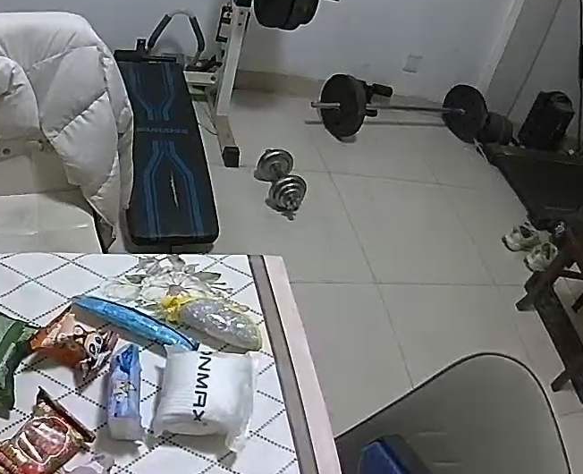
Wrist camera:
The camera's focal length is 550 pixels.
The camera depth at the spot at <19, 227> is 110 cm.
The distance from the camera to the spot at <434, 290> minus the distance to the spot at <458, 472> comes out to 131 cm.
The spot at <465, 93> appears at a camera distance of 285 cm.
